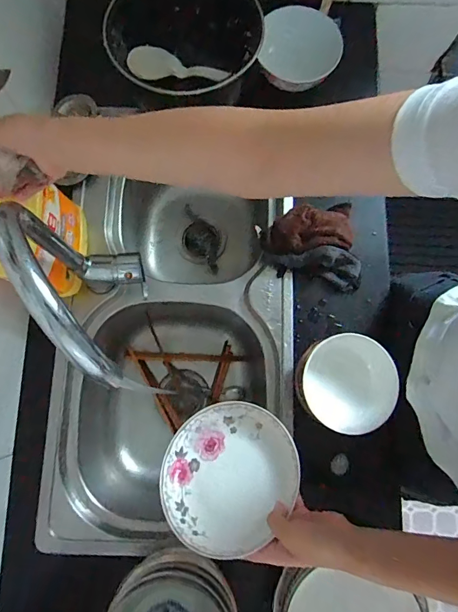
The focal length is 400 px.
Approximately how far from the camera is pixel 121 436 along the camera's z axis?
0.78 meters

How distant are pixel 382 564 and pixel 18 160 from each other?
1.790 feet

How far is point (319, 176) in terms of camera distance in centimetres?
31.4

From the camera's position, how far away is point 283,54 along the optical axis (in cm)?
66.9

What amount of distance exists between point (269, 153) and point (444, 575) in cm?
42.3

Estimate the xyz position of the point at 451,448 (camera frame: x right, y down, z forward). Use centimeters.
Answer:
(24.8, 15.9, 45.5)

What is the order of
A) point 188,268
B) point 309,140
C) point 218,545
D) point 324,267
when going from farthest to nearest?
point 188,268, point 324,267, point 218,545, point 309,140

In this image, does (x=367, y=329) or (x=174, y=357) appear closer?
(x=367, y=329)

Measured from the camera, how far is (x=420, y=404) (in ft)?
1.64

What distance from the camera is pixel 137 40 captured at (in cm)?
66.0

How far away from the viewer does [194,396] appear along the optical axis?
80.7 centimetres

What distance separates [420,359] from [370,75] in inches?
21.42

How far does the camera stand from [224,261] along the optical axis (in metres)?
0.83

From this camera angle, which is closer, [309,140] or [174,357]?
[309,140]

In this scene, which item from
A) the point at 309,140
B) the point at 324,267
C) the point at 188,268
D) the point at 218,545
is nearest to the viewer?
the point at 309,140

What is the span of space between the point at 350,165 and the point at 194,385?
1.996ft

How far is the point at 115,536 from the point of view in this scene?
1.903 ft

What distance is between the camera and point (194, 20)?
65.1 cm

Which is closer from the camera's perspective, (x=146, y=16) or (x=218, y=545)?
(x=218, y=545)

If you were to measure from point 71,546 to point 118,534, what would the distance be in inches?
2.64

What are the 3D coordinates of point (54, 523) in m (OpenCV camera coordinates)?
(-0.256, 0.318, 0.579)

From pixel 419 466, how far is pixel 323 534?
0.939 feet

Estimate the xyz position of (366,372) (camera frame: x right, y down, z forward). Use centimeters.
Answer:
(19.7, 9.5, 58.1)
